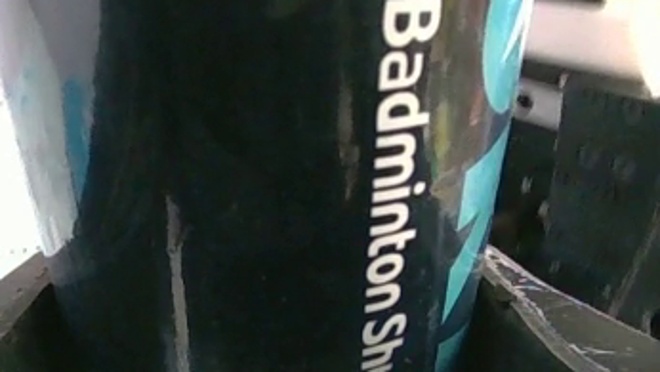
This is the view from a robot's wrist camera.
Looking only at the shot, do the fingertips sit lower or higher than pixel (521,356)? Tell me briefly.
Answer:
In the shot, the fingertips appear higher than pixel (521,356).
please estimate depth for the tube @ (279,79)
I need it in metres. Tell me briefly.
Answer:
0.070 metres or so.
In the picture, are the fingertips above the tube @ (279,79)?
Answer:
No.
